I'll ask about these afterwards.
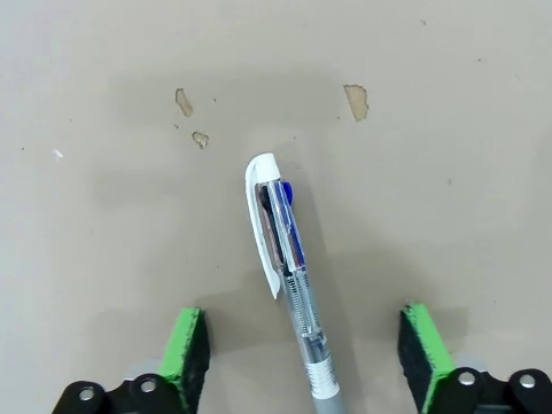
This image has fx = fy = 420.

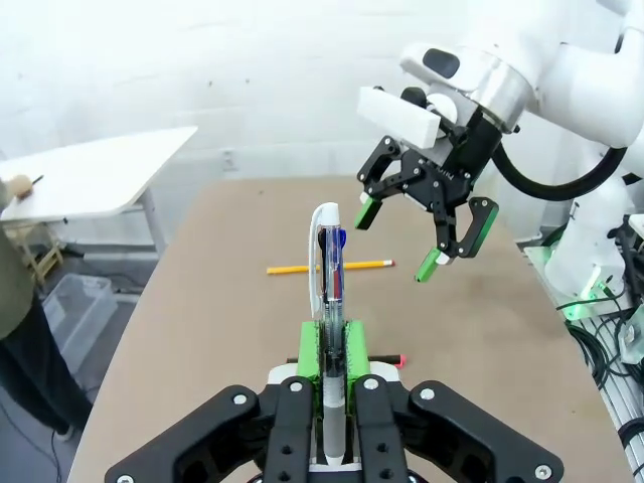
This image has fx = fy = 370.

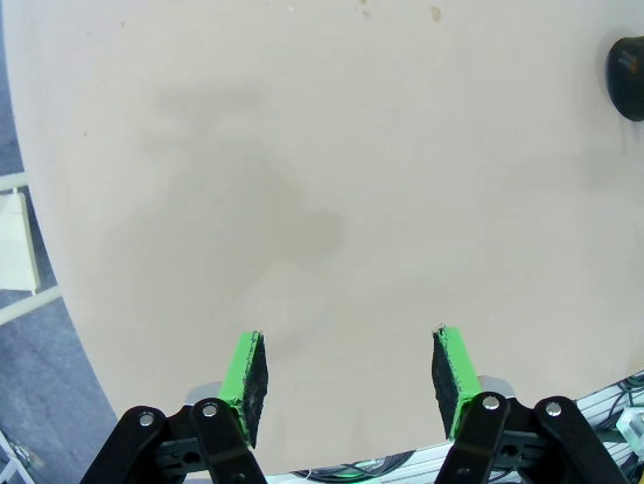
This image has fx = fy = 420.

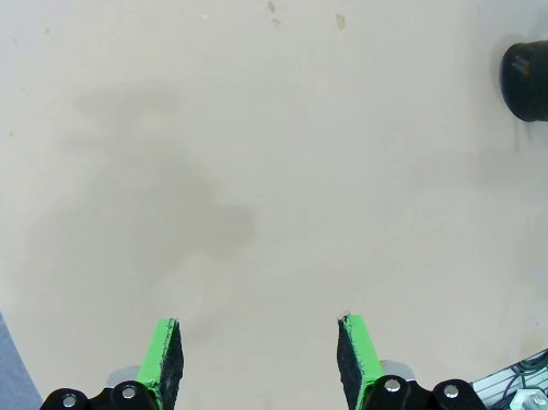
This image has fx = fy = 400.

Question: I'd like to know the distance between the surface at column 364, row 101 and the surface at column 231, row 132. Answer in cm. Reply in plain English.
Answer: As the crow flies, the surface at column 364, row 101 to the surface at column 231, row 132 is 11.5 centimeters.

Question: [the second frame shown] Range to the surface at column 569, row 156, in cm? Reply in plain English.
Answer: The camera depth at the surface at column 569, row 156 is 142.1 centimeters.

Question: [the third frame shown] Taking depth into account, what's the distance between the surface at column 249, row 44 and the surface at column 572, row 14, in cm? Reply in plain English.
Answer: The segment joining the surface at column 249, row 44 and the surface at column 572, row 14 has a length of 27.5 centimeters.

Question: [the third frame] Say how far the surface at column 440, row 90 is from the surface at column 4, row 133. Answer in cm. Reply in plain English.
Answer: As the crow flies, the surface at column 440, row 90 to the surface at column 4, row 133 is 154.9 centimeters.

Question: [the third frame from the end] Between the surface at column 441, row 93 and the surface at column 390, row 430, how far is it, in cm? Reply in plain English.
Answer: From the surface at column 390, row 430 to the surface at column 441, row 93 it is 27.4 centimeters.

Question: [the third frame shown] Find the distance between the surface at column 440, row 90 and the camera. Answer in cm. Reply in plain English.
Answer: The camera depth at the surface at column 440, row 90 is 30.2 centimeters.

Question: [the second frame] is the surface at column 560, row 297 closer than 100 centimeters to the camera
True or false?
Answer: true

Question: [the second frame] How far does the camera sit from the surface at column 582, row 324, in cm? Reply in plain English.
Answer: The surface at column 582, row 324 sits 57.2 centimeters from the camera.

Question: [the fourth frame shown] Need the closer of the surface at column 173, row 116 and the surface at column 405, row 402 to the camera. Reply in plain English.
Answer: Between the surface at column 173, row 116 and the surface at column 405, row 402, the lens is nearest to the surface at column 405, row 402.

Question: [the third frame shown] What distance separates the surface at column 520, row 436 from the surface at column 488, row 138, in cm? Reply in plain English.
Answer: The surface at column 520, row 436 and the surface at column 488, row 138 are 27.0 centimeters apart.

